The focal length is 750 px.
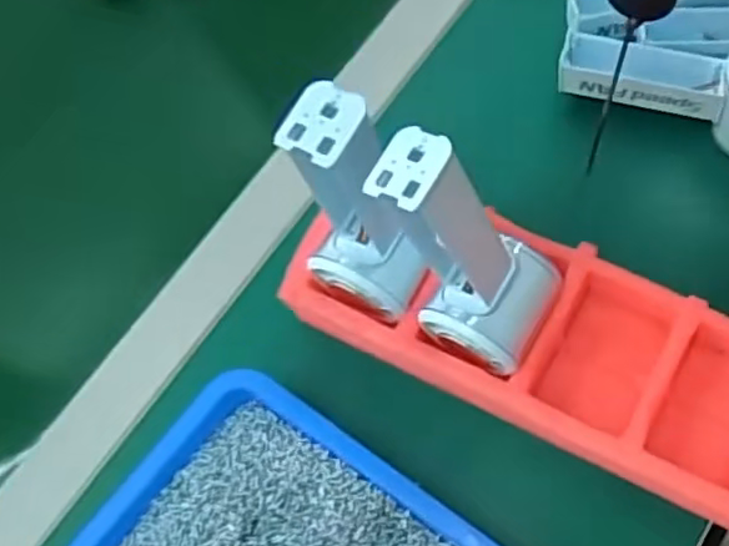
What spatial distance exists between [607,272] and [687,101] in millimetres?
125

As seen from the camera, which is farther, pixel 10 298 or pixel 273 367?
pixel 10 298

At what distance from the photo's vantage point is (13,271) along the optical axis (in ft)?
2.169

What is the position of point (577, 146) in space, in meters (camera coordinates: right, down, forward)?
(0.143, -0.086, 0.498)

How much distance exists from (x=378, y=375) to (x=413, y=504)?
0.287ft

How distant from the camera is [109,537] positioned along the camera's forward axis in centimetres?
41.4

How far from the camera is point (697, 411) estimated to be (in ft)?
1.207

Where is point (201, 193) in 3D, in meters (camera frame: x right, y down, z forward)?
(-0.133, -0.066, 0.703)

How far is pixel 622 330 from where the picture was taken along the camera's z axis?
39.5 centimetres

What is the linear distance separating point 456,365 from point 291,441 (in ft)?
0.319

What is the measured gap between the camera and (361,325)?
40.6 cm

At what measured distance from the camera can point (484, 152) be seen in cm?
51.7

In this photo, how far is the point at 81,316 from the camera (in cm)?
68.8

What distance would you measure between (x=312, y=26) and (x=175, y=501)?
46.6 cm

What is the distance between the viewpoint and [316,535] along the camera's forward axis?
388 mm

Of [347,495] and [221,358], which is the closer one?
[347,495]

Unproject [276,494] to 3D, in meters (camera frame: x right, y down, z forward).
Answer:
(-0.044, 0.115, 0.401)

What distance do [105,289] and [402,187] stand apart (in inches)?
18.20

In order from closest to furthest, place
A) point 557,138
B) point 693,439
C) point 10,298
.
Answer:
point 693,439, point 557,138, point 10,298

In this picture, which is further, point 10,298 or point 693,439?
point 10,298

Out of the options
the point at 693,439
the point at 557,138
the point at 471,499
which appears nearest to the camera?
the point at 693,439

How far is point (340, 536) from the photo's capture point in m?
0.383
